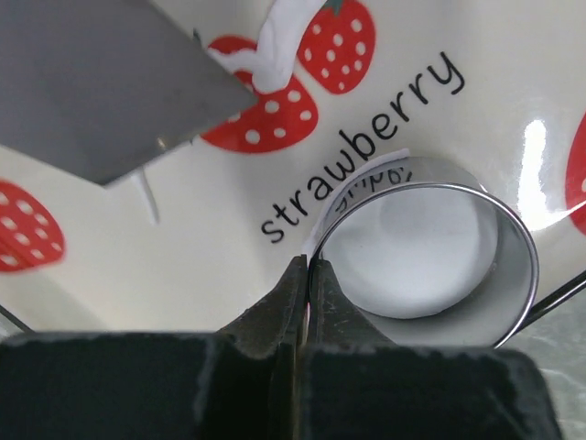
> In this image, how far are the gripper's fingertips from the strawberry plate seen at (557, 93)? A rough figure will do.
116 millimeters.
